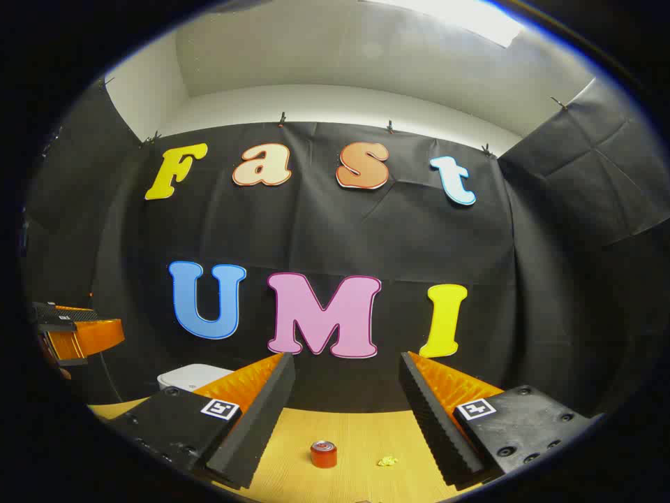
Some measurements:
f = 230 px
* **Euclidean distance the surface at column 303, row 168 to the surface at column 460, row 222:** 618 millimetres
* **the surface at column 385, row 393 distance from lens:** 611 millimetres
* **depth to the surface at column 322, row 149:** 799 millimetres
